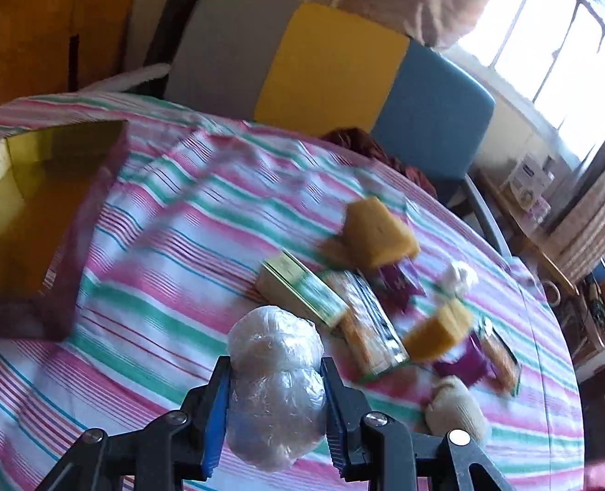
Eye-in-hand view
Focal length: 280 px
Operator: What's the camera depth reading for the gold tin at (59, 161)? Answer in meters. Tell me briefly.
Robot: Somewhere near 0.268 metres.
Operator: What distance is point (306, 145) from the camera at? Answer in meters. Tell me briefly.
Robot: Around 0.464 metres.
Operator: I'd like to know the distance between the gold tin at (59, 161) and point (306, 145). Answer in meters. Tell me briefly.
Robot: 0.383 metres or so.
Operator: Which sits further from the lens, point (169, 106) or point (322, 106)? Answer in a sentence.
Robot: Point (322, 106) lies farther out.
